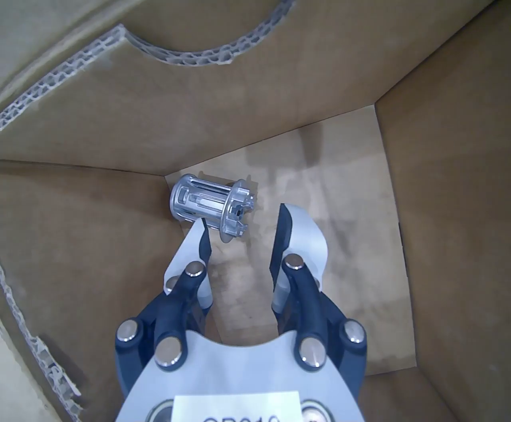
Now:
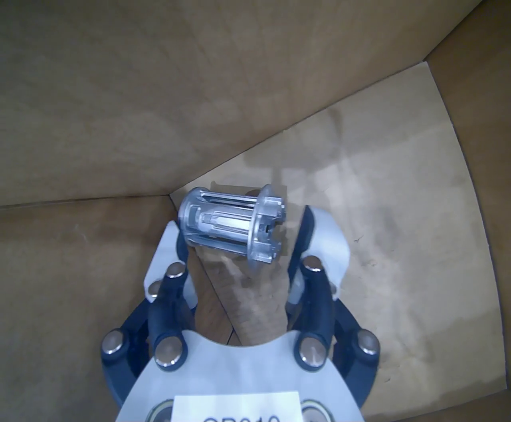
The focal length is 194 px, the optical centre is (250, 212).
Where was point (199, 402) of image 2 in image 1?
on the gripper
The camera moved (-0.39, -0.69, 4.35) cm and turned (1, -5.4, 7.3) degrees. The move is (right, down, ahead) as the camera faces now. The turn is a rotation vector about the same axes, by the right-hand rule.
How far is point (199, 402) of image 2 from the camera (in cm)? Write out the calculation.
Same point in image 1: it moves with the camera, so can't triangulate
Depth: about 5.3 cm
